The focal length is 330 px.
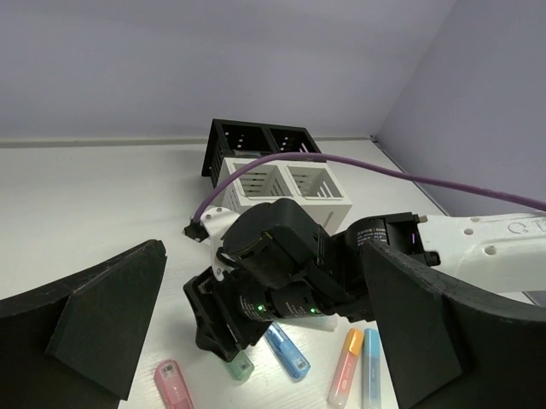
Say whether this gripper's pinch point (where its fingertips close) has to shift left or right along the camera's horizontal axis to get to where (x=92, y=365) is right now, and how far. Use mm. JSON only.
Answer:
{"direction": "left", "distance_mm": 45}

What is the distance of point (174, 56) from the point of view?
0.629 metres

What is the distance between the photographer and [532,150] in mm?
720

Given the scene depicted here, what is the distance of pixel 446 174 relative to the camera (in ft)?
2.940

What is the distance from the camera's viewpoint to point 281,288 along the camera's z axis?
0.306 meters

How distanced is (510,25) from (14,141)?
1037mm

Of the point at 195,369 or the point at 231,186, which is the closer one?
the point at 195,369

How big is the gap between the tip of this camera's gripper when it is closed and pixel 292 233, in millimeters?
110

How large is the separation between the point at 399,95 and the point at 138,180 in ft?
2.586

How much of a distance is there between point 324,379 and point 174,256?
0.914ft

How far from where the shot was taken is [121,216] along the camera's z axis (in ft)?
1.749

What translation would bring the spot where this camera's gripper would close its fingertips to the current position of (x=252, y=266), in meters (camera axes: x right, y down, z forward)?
(-0.012, 0.030, 0.122)

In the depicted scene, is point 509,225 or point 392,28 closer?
point 509,225

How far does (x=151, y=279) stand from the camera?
0.443 feet

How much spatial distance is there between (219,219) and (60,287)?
26.9cm

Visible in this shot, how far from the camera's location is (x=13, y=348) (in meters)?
0.065

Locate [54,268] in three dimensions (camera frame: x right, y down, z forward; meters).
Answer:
(-0.293, 0.079, 0.437)

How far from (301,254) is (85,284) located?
19.0 centimetres

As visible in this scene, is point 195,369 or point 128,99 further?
point 128,99

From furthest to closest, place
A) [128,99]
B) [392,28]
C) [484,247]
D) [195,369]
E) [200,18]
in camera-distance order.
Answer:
[392,28], [128,99], [200,18], [195,369], [484,247]

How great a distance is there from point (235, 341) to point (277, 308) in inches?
3.16

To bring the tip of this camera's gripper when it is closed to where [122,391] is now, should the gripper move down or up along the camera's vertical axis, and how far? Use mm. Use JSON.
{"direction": "down", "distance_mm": 45}

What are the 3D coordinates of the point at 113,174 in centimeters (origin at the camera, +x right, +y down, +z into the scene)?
(-28.8, -6.3, 59.2)

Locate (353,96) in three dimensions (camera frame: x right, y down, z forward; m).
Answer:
(0.215, -0.311, 0.917)

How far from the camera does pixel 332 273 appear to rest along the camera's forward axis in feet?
0.905

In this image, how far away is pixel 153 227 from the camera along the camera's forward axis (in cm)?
53.6

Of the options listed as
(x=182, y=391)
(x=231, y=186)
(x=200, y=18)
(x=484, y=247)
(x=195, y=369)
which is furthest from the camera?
(x=200, y=18)
